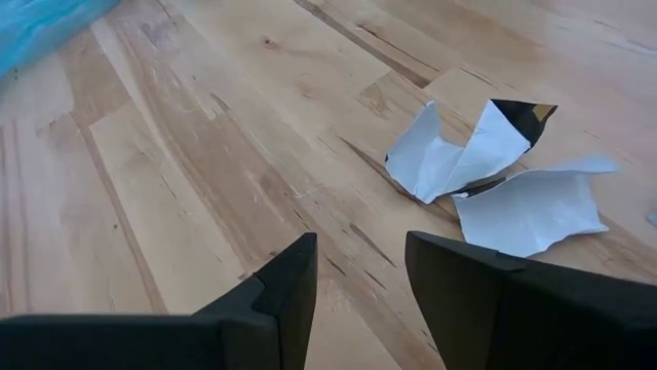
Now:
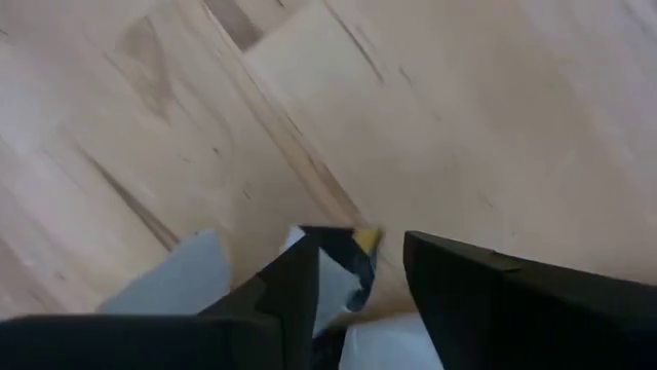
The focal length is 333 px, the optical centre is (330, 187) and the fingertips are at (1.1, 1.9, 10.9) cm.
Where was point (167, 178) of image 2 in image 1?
[385, 142]
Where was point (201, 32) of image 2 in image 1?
[400, 84]
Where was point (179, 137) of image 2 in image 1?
[391, 124]
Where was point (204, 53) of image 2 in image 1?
[402, 91]
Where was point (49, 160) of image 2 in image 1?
[321, 142]
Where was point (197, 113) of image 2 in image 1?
[399, 113]
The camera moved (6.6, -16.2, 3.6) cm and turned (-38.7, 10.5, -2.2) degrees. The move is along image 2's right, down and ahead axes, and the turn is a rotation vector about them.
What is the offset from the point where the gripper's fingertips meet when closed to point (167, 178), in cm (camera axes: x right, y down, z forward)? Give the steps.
In image 1: (385, 142)
Lens distortion: small
Corrected for the turn = (385, 142) rotated by (38.7, -10.5, 2.2) degrees = (339, -157)
Shift in y = -157 - 178 = -335 px
Pixels from centre = -157 - 187 = -344 px
Depth = (focal length × move down - pixels from centre × move ahead) / shift = (333 × (-16.2) - (-344) × 3.6) / (-335) = (-5394.6 - (-1238.4)) / (-335) = -4156.2 / (-335) = 12.4 cm
Right of the camera = (x - centre x) × depth / focal length = (167 - 330) × 12.4 / 333 = -6.1 cm
Down from the camera = (y - centre y) × depth / focal length = (178 - 187) × 12.4 / 333 = -0.3 cm
From the fingertips = (right, down, depth) - fingertips = (-6.1, -0.3, 12.4) - (1.1, 1.9, 10.9) = (-7.2, -2.2, 1.5) cm
Between the fingers? no
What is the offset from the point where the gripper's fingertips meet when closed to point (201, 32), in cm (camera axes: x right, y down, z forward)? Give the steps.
In image 1: (400, 84)
Lens distortion: small
Corrected for the turn = (400, 84) rotated by (38.7, -10.5, 2.2) degrees = (373, -287)
Shift in y = -287 - 32 = -319 px
Pixels from centre = -287 - 187 = -474 px
Depth = (focal length × move down - pixels from centre × move ahead) / shift = (333 × (-16.2) - (-474) × 3.6) / (-319) = (-5394.6 - (-1706.4)) / (-319) = -3688.2 / (-319) = 11.6 cm
Right of the camera = (x - centre x) × depth / focal length = (201 - 330) × 11.6 / 333 = -4.5 cm
Down from the camera = (y - centre y) × depth / focal length = (32 - 187) × 11.6 / 333 = -5.4 cm
From the fingertips = (right, down, depth) - fingertips = (-4.5, -5.4, 11.6) - (1.1, 1.9, 10.9) = (-5.6, -7.3, 0.7) cm
Between the fingers? no
